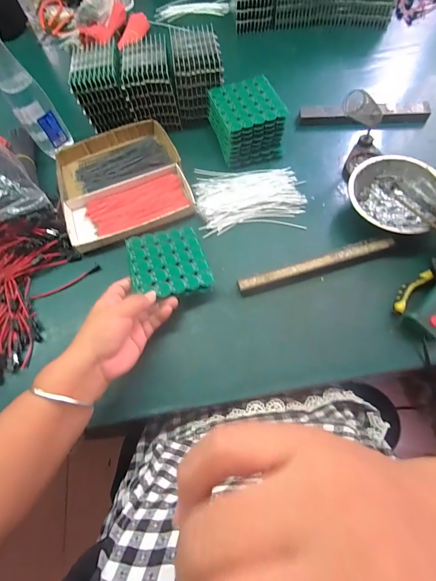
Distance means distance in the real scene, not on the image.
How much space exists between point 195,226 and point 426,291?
0.310 m

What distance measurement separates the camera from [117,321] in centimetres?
31.6

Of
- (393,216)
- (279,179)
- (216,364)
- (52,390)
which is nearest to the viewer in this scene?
(52,390)

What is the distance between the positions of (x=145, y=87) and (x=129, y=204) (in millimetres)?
195

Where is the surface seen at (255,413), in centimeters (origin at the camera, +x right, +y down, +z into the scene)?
(4.3, 14.2, 34.4)

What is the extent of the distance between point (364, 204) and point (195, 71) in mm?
333

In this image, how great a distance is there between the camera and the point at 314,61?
58.9 cm

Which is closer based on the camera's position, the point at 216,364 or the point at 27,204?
the point at 216,364

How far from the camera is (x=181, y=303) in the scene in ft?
1.280

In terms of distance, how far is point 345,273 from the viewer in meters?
0.396

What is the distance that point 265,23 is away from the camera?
24.50 inches

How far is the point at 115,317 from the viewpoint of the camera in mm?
317

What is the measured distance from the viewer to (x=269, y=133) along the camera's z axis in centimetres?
46.2

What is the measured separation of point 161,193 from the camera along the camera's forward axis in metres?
0.469

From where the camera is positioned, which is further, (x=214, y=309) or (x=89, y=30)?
(x=89, y=30)

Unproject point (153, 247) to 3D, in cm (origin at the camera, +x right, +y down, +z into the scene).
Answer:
(-8.7, -5.8, 40.3)

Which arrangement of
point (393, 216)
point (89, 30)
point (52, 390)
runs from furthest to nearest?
point (89, 30) → point (393, 216) → point (52, 390)

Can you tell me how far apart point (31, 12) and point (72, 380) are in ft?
3.140

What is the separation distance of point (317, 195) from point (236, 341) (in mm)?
255

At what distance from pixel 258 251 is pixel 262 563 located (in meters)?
0.375

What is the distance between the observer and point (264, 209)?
0.443 meters

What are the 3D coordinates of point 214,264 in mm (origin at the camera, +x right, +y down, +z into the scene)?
(-4, -36, 416)

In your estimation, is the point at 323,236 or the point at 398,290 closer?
the point at 398,290
